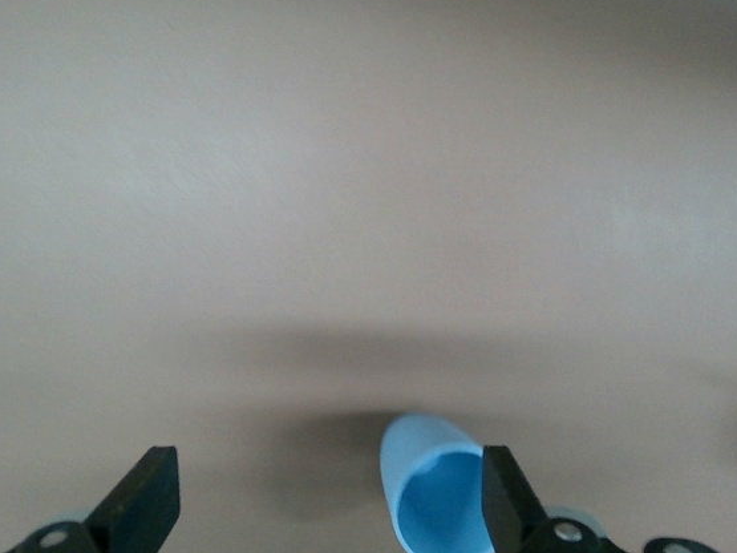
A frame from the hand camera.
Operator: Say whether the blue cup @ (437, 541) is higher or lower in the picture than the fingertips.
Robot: Lower.
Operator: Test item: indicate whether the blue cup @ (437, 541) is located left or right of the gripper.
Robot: Right.
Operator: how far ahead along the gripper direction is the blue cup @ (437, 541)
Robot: About 14.5 cm.
